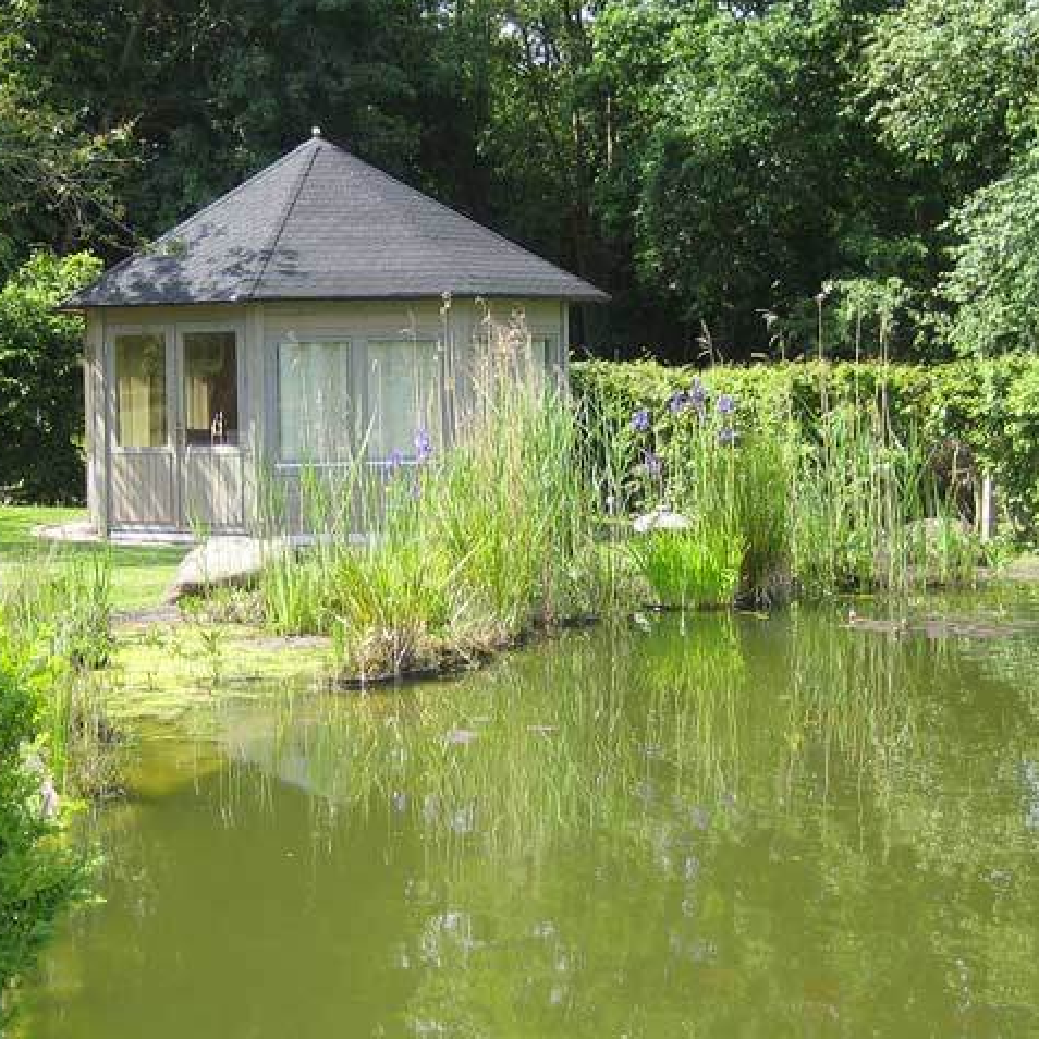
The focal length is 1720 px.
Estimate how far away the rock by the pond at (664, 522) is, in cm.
1028.9
